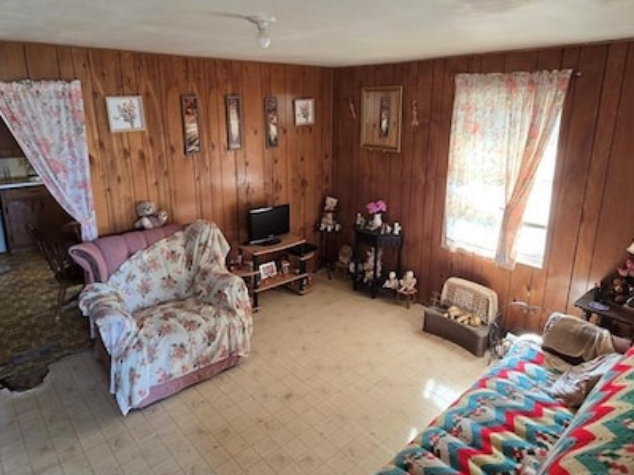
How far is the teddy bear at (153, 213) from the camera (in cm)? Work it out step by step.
Opposite edges: (137, 215), (169, 215)
Real span ≈ 25.9 cm
Apparent span = 169 - 137 = 32 px
Focal length ≈ 420 px
Distance = focal length × real span / apparent span = 420 × 25.9 / 32 = 339.9 cm
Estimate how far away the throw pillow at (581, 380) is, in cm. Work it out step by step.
Opposite edges: (616, 353), (568, 407)
Real span ≈ 35.6 cm
Apparent span = √((616 - 568)² + (407 - 353)²) = 72 px
Distance = focal length × real span / apparent span = 420 × 35.6 / 72 = 207.7 cm
